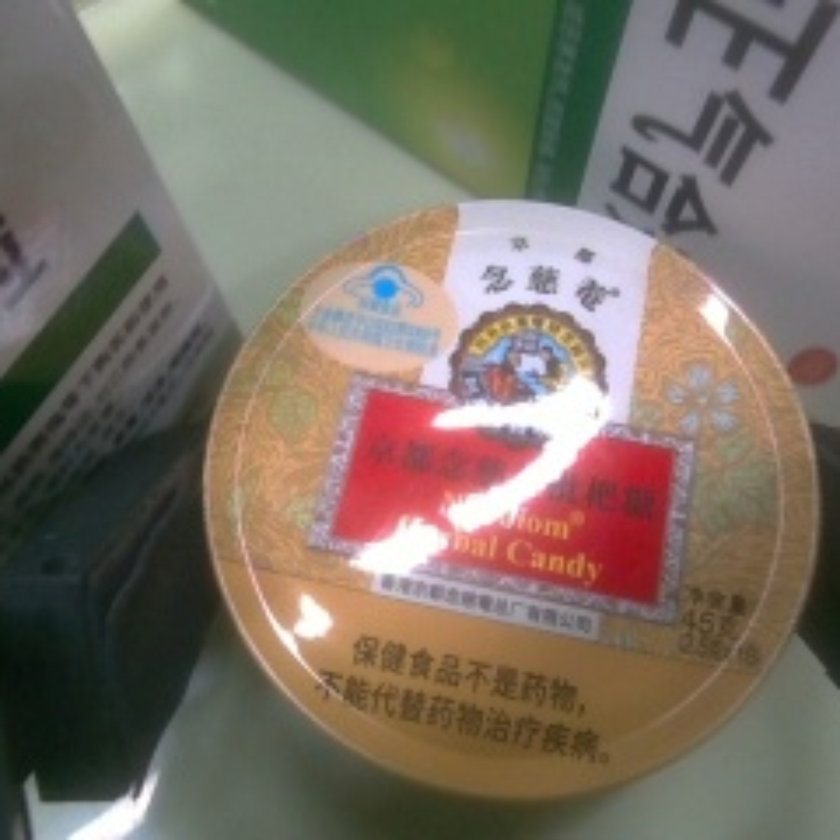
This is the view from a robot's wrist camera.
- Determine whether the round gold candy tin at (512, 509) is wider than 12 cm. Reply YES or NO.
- NO
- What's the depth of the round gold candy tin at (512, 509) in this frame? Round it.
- Somewhere near 7 cm.
